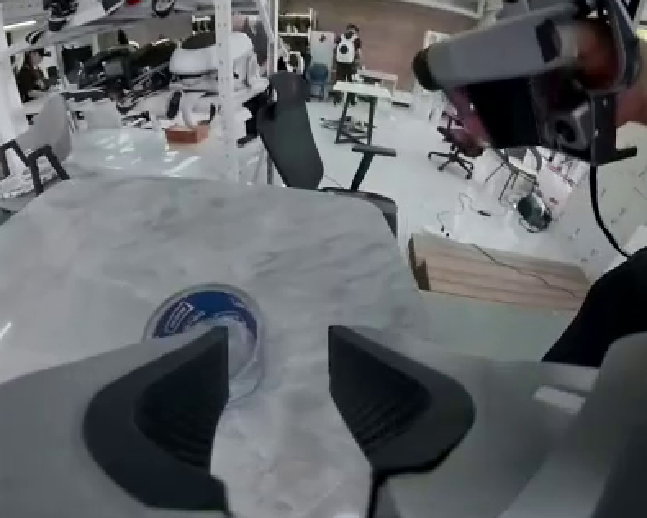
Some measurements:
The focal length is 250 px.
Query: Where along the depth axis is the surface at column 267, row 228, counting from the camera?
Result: 327 mm
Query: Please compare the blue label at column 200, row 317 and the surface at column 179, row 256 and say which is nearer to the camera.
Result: the blue label at column 200, row 317
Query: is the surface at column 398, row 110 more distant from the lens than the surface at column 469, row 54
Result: yep
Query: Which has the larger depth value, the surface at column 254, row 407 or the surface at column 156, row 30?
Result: the surface at column 156, row 30
